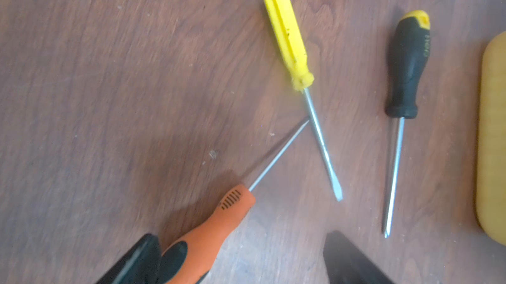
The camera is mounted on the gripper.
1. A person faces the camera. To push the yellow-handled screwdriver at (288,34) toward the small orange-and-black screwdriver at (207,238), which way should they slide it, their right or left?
right
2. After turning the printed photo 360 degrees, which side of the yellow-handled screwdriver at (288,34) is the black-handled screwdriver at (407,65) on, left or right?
right
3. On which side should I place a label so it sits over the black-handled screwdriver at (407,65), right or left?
right
